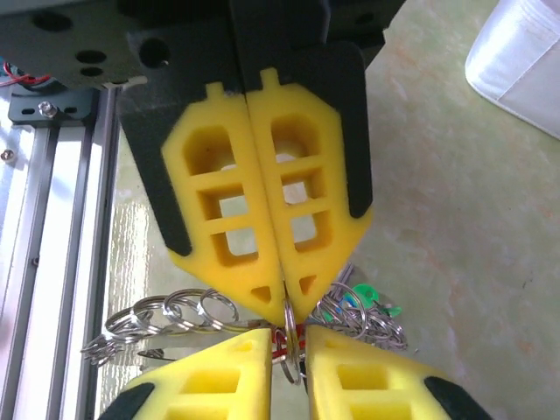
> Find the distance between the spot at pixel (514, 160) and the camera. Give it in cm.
32.0 cm
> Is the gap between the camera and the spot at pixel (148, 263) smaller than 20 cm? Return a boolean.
false
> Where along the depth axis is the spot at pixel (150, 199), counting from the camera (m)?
0.074 m
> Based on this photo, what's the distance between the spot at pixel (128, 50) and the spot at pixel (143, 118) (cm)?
2.3 cm
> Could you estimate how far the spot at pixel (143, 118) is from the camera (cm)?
6.8 cm
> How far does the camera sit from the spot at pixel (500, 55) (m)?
0.309 m
